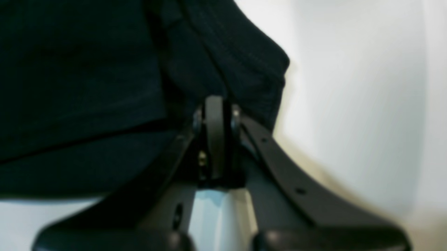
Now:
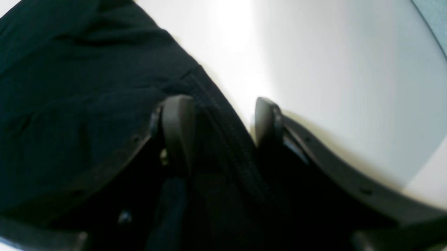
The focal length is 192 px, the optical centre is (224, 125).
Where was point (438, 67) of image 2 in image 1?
out of view
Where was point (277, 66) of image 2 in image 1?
out of view
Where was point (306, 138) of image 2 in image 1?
on the gripper
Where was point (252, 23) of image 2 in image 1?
out of view
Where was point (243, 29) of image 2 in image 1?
out of view
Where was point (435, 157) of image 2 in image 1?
out of view
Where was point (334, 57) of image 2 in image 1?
out of view
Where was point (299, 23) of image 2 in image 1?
out of view
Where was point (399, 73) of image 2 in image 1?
out of view
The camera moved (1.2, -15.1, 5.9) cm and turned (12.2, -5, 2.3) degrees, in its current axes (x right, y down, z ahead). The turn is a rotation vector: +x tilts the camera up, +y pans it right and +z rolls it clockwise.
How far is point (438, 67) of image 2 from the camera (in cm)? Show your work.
Same point in image 1: out of view, so can't triangulate
Depth by eye ≈ 11.7 cm
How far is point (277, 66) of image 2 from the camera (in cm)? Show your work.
Same point in image 1: out of view, so can't triangulate
Depth by eye ≈ 12.3 cm
